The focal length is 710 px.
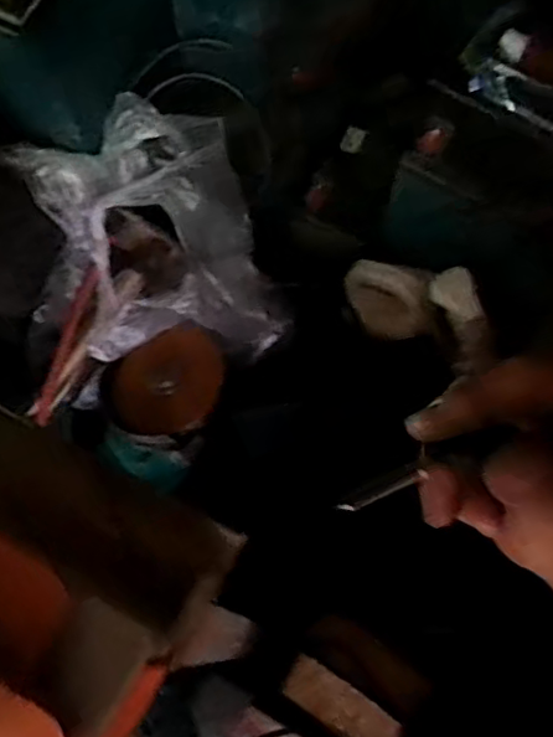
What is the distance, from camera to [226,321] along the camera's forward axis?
1.703 ft

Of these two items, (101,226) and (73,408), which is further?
(73,408)

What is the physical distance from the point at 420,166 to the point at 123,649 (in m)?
0.425

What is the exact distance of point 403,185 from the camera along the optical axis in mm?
558

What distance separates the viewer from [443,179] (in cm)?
53.2

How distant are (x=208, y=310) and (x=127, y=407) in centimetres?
10.7

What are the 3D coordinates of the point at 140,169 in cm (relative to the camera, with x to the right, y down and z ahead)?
(-10.1, -14.7, 53.7)

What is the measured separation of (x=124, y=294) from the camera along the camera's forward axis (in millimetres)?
533

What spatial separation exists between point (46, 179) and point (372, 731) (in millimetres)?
474

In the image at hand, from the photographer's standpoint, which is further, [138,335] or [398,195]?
[398,195]

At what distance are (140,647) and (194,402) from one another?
33.9 centimetres

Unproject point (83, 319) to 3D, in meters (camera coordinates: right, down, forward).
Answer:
(-0.142, -0.036, 0.527)

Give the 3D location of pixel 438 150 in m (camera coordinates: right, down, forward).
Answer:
(0.118, -0.158, 0.528)

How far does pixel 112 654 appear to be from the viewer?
0.712ft

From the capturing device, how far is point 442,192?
0.541 metres

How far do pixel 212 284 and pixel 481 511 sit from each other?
297mm

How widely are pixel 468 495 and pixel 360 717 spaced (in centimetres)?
35.3

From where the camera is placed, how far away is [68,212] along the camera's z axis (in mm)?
522

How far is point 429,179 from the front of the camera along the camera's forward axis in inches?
21.17

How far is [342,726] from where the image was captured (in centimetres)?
53.9
